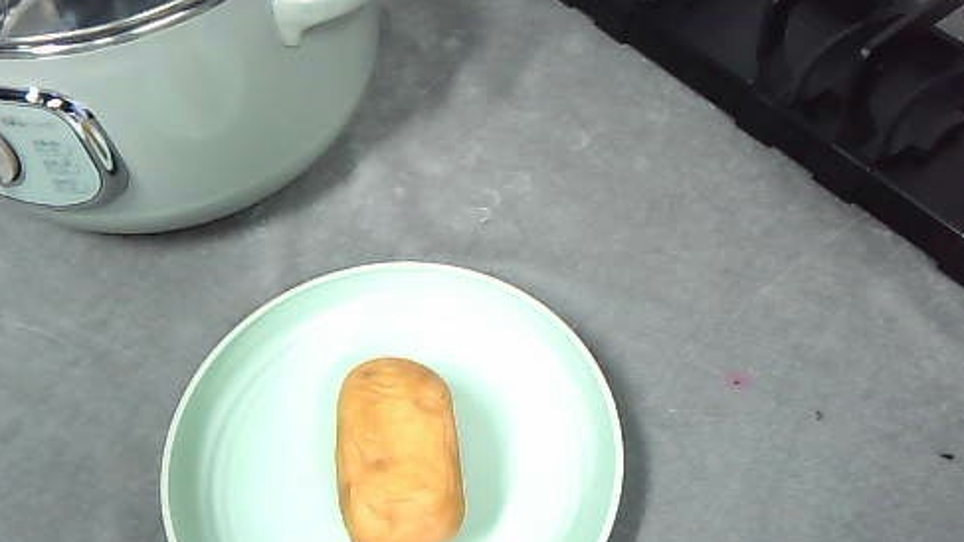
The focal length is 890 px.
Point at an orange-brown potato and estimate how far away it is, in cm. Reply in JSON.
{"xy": [398, 465], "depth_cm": 34.8}
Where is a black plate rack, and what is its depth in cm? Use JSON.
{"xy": [798, 80], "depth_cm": 46.8}
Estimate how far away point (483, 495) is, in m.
0.39
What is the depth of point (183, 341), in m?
0.46
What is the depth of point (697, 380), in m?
0.42
